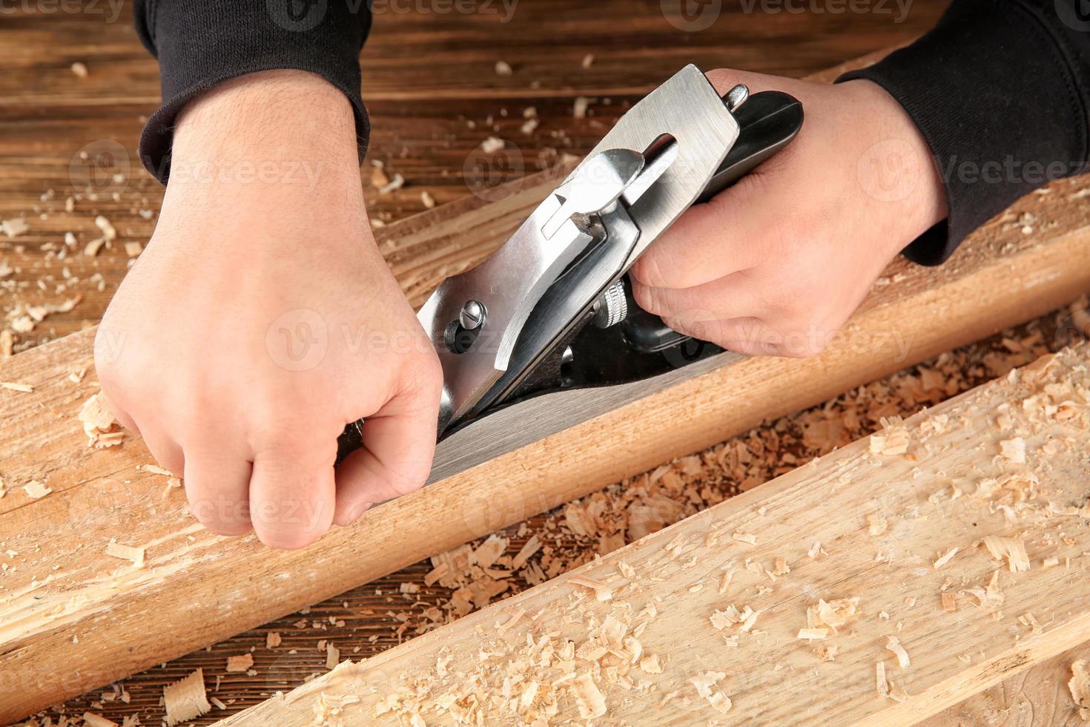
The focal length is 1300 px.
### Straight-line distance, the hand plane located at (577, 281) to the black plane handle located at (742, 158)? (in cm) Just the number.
7.3

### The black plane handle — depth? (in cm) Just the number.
46.0

